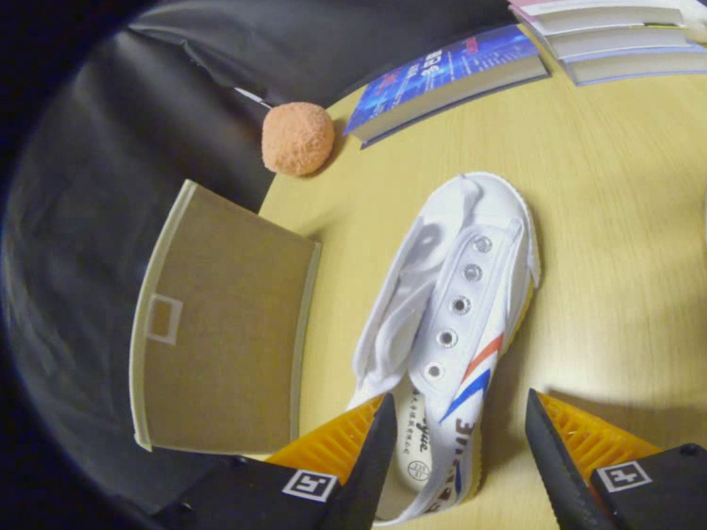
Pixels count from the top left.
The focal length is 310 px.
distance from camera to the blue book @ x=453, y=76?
27.0 centimetres
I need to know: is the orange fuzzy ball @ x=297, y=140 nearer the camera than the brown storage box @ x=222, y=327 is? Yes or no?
no
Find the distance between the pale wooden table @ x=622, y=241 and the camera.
13.3 centimetres
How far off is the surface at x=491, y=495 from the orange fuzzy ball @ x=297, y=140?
49.9 centimetres
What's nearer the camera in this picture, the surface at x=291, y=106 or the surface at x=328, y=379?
the surface at x=328, y=379
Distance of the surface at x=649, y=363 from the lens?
9.8 centimetres
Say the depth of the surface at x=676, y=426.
7.0 centimetres
